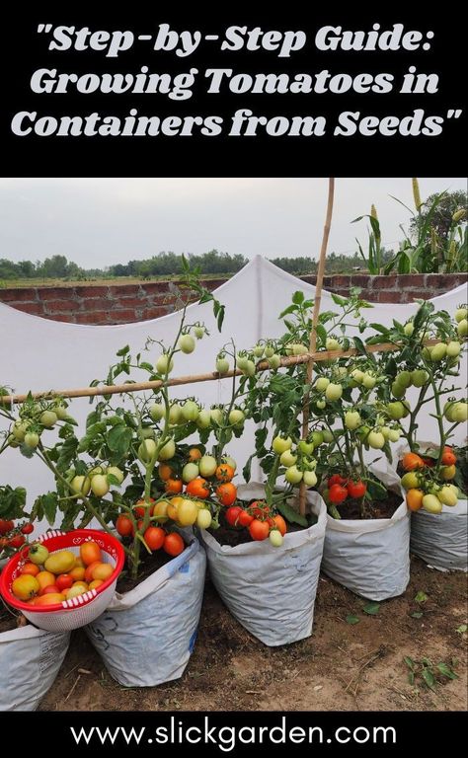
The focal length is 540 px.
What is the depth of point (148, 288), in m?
1.91
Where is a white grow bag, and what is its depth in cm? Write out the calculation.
Position in the image: (271, 577)
Edge pixels: (263, 487), (265, 643)
Size in pixels = sqrt((265 - 263)^2 + (643 - 487)^2) = 156 px
Real size ≈ 42.0 cm
Depth = focal length * real size / size in pixels = 540 * 42.0 / 156 = 145.4 cm
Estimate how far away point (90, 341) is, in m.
1.56
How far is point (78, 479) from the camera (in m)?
1.28
